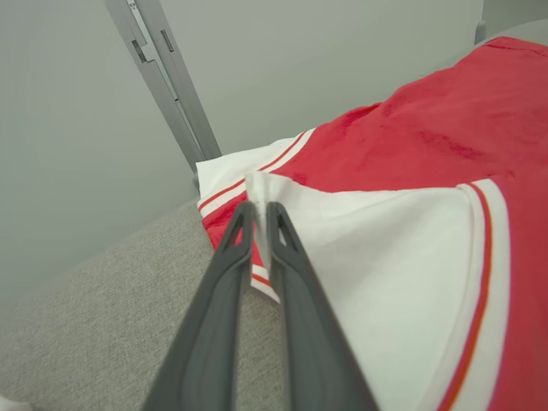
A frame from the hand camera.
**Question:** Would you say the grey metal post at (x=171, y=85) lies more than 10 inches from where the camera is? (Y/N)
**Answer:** Y

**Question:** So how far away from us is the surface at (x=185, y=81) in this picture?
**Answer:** 19.4 inches

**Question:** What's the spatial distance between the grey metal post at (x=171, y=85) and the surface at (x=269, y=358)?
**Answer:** 19.2 inches

